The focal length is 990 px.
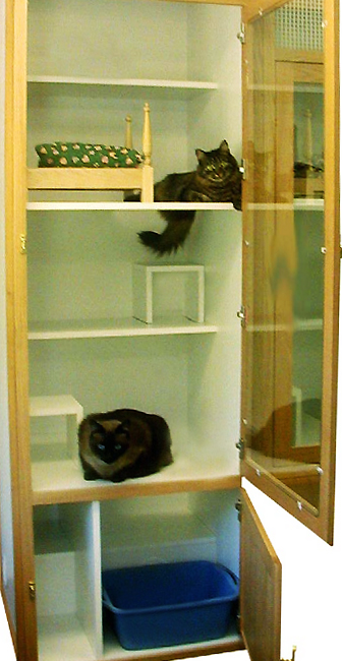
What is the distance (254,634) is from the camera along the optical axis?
121 inches

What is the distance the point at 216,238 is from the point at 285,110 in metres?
0.68

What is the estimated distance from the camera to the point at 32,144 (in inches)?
133

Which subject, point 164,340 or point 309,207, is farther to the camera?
point 164,340

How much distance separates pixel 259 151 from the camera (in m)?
3.05

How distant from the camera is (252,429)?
3.20 meters

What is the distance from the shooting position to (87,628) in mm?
3323

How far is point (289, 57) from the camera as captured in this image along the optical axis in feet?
9.22

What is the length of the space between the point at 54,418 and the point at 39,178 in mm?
791

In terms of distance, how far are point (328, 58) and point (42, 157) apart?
3.40 feet

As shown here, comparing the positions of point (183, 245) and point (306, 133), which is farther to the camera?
point (183, 245)

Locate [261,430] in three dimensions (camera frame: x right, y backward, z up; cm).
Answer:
(29, -315, -32)

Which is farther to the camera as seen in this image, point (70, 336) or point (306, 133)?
point (70, 336)

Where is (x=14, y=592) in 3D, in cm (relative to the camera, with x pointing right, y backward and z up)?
(-51, -322, -85)

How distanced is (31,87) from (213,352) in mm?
1103

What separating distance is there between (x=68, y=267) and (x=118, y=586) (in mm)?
1146

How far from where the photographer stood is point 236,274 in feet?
10.8

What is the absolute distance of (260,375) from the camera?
3140mm

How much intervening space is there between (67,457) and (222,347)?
65 centimetres

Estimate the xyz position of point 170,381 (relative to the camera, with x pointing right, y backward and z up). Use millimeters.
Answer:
(-2, -3617, -188)

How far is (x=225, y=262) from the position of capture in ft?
11.1
